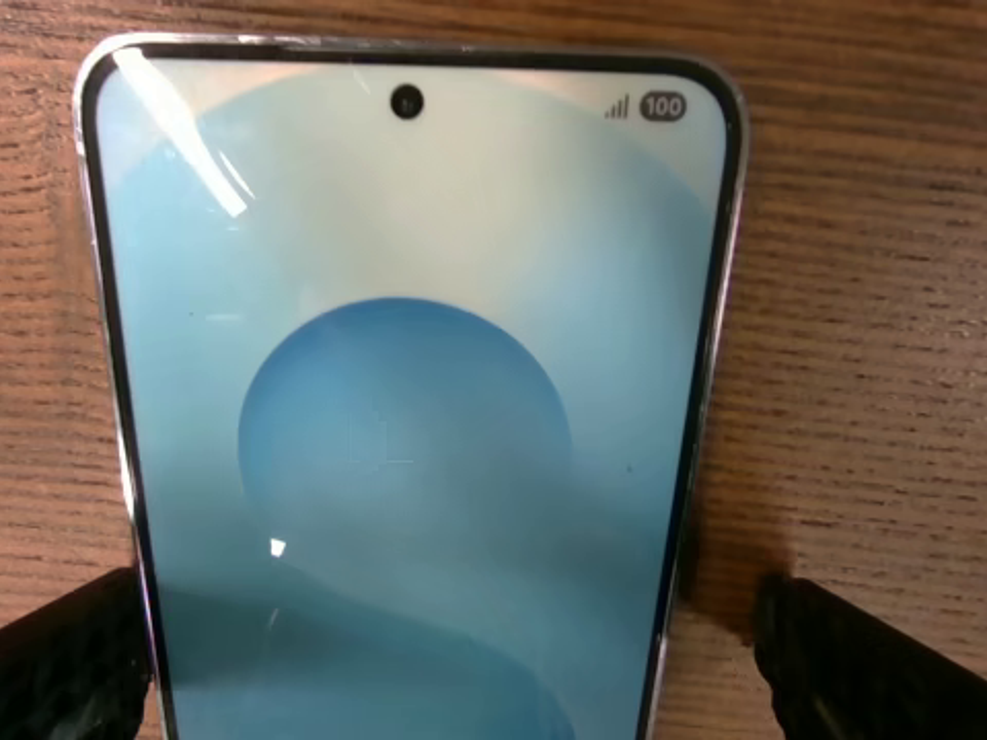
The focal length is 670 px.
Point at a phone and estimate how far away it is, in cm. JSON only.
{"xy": [412, 223], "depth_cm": 7.7}
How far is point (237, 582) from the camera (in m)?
0.092
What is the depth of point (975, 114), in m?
0.077
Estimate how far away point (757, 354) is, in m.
0.086
